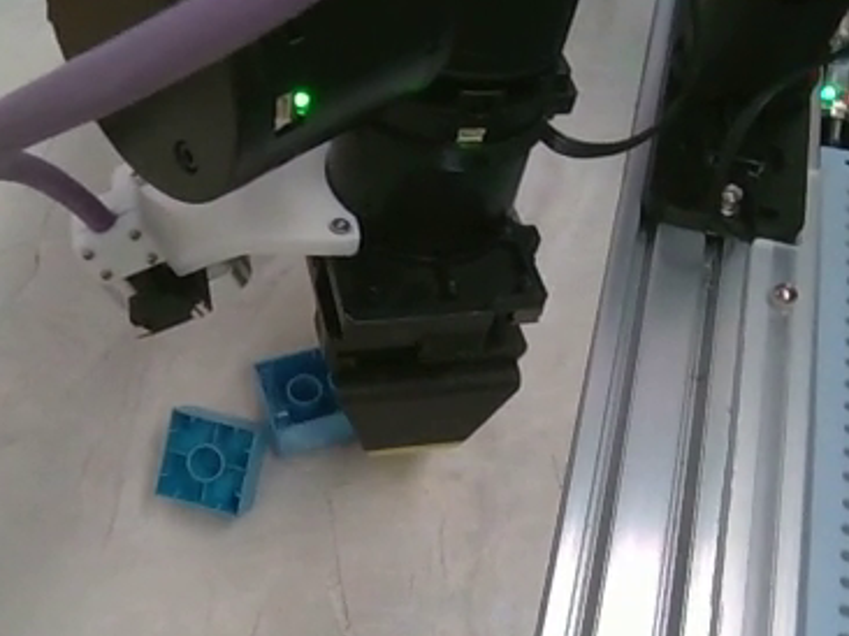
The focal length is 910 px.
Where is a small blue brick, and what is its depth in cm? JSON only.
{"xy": [300, 400], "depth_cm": 33.4}
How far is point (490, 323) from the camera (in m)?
0.26
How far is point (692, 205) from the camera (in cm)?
40.0
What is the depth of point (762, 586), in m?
0.33
